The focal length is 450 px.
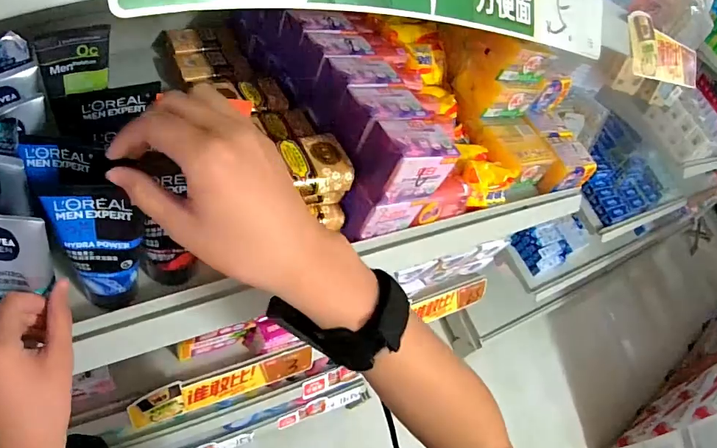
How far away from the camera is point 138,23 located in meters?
0.544

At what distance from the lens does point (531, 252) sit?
1.598m

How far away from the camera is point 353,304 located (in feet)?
0.817

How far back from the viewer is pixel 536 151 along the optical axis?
621 mm

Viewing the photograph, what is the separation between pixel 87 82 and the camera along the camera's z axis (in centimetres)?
34.4

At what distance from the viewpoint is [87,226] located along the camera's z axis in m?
0.266

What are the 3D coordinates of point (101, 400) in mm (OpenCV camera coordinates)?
(-348, 238, 513)

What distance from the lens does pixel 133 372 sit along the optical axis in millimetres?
558

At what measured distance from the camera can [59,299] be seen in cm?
25.2

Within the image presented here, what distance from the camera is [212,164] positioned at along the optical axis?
0.209 m

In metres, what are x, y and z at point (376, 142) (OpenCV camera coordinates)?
(0.017, -0.070, 0.391)
